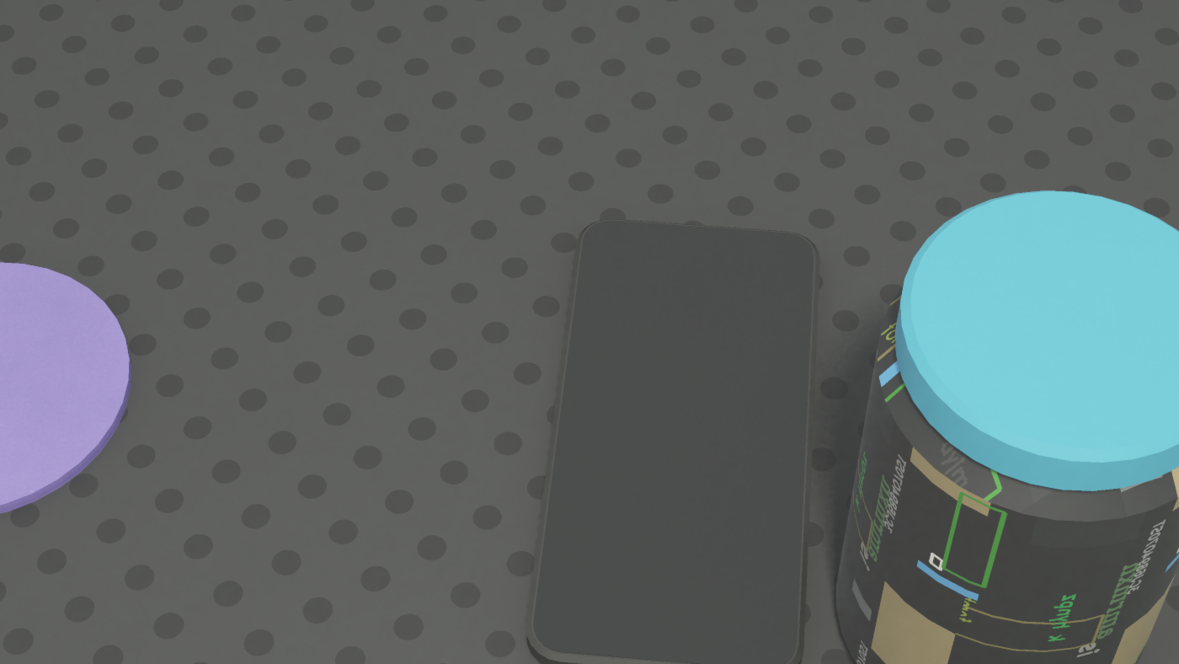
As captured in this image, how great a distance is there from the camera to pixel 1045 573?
1.555ft

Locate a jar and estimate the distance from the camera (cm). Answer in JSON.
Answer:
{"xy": [1021, 442], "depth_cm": 44.6}

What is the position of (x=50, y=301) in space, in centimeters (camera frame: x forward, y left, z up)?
(63.2, 16.1, 0.9)

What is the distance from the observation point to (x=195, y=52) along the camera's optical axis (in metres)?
0.700

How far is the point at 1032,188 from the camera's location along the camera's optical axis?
663 mm

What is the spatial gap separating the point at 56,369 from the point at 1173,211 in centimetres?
34.2

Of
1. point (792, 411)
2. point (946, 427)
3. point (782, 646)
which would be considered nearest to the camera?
point (946, 427)

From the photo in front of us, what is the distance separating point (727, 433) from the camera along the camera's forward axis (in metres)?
0.597

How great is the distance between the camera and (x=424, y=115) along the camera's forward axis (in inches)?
26.88

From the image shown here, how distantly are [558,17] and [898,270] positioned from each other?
0.496 feet

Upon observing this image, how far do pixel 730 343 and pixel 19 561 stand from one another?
209 millimetres

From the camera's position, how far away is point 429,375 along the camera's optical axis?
2.035 feet

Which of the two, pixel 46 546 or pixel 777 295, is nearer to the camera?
pixel 46 546

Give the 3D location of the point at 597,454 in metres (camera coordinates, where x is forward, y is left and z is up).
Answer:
(0.593, -0.002, -0.034)

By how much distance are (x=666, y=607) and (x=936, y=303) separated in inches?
5.40

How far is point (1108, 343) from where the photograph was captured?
0.460 metres

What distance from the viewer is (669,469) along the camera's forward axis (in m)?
0.590

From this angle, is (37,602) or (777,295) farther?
(777,295)
